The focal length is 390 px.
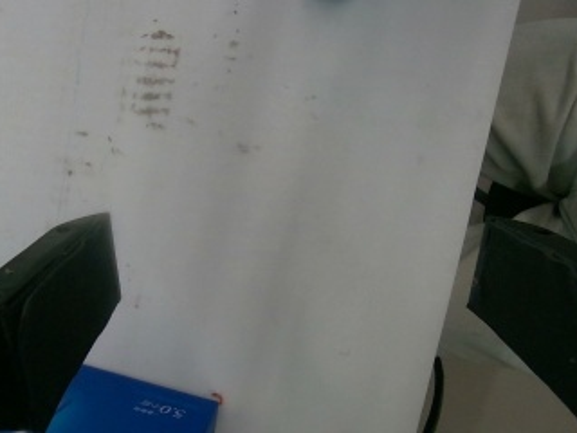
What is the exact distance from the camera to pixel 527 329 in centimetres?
8.0

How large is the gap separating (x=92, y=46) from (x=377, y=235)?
0.253m

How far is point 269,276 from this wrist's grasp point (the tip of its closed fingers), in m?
0.176

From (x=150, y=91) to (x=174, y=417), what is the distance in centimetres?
23.4

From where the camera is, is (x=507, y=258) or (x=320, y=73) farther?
(x=320, y=73)

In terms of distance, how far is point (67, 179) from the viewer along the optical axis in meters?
0.288

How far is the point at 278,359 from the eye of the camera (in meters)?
0.288

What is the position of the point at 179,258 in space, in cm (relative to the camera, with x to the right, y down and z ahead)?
(-8.2, 3.2, 28.7)

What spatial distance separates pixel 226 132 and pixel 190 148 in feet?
0.096

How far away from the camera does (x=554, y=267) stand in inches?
2.87

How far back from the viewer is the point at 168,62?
0.922ft

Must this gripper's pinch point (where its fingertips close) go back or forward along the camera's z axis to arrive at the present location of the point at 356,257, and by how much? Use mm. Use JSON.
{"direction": "forward", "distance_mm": 168}

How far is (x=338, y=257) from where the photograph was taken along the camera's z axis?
0.283m

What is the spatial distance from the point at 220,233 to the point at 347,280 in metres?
0.097

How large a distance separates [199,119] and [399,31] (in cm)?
15.2

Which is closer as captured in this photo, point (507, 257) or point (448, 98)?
point (507, 257)

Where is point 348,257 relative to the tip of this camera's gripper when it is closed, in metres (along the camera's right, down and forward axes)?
(0.042, 0.021, 0.169)

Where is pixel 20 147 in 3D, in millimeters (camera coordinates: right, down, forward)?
(-210, -55, 289)

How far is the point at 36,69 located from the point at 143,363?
0.242 meters

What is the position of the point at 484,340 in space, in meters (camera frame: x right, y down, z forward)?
(0.193, 0.123, 0.405)

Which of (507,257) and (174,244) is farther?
(174,244)

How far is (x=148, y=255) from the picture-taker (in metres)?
0.288

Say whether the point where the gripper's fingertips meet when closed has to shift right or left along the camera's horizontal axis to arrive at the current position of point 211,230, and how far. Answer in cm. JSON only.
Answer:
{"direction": "left", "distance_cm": 5.6}

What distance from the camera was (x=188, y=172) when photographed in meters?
0.284

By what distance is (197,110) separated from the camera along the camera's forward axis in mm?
282
